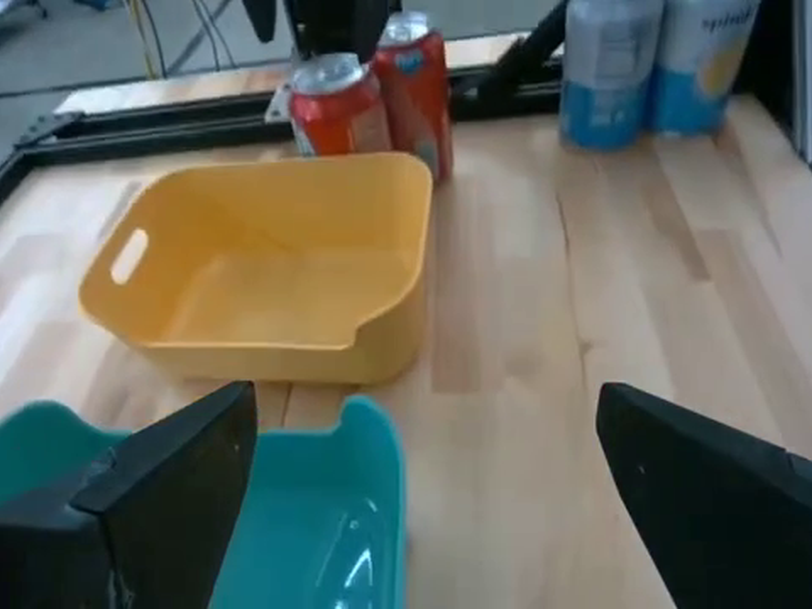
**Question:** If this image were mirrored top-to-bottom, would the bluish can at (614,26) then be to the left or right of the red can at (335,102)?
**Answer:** Right

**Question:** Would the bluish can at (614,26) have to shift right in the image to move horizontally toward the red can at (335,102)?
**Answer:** No

